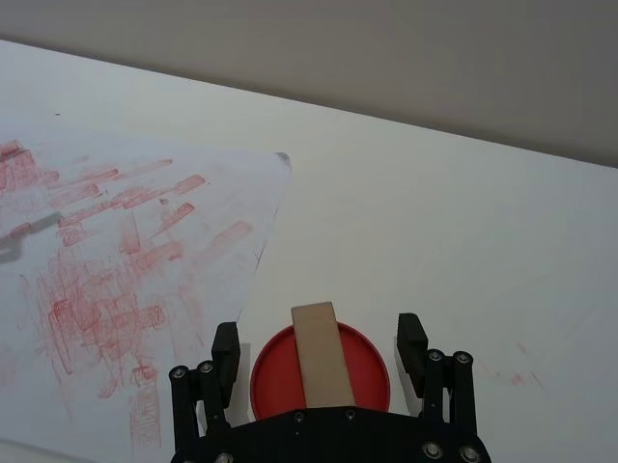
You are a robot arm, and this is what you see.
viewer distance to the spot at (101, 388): 17.6 centimetres
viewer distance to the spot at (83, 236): 23.3 centimetres
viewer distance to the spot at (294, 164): 27.4 centimetres
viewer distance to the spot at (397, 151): 27.6 centimetres
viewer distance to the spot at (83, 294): 20.7 centimetres
